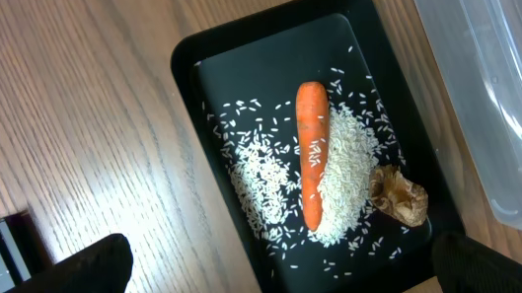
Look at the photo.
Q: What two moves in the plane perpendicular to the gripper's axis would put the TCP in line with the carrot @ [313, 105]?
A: right by 2.7 cm and down by 3.1 cm
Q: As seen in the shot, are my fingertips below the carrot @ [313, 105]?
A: yes
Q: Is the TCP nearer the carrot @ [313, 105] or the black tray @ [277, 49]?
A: the carrot
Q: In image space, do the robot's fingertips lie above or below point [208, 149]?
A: below
